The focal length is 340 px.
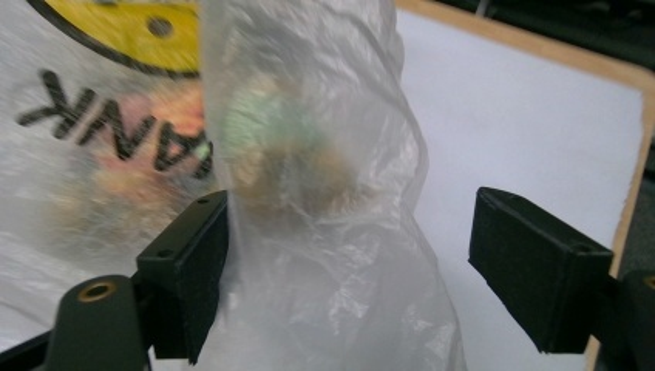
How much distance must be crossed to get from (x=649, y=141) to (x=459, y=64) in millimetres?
156

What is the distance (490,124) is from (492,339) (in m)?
0.162

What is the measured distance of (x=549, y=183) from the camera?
233mm

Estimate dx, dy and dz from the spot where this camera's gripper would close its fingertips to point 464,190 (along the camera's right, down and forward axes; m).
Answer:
(0.085, -0.003, 0.117)

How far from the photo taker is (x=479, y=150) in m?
0.249

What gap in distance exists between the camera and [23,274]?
186mm

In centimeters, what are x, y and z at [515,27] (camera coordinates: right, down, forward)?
(86.7, -72.8, 153.5)

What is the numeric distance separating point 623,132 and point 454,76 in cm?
13.5

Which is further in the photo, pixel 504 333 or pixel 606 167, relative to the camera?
pixel 606 167

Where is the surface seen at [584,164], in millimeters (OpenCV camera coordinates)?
(187, -15, 241)

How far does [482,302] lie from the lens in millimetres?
187

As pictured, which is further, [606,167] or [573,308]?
[606,167]

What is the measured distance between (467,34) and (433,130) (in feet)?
0.468

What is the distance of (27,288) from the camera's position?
0.182 meters

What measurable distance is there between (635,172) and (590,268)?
245mm

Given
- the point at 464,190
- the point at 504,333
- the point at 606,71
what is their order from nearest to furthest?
the point at 504,333, the point at 464,190, the point at 606,71

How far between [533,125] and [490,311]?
0.157 meters

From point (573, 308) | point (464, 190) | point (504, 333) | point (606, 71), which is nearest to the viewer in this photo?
point (573, 308)

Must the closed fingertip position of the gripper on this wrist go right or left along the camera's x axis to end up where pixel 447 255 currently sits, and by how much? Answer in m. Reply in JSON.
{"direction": "right", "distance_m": 0.064}

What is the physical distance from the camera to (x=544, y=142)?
25.2 cm

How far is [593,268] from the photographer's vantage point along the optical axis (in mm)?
66

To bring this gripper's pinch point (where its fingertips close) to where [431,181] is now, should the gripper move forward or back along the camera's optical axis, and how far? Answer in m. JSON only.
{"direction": "forward", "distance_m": 0.121}

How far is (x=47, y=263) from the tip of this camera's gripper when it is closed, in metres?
0.190

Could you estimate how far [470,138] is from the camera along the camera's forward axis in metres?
0.256

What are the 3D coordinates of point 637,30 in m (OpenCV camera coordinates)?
(1.403, -0.701, 1.515)

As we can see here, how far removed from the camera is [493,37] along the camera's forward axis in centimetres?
33.7

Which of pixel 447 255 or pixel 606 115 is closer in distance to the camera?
pixel 447 255
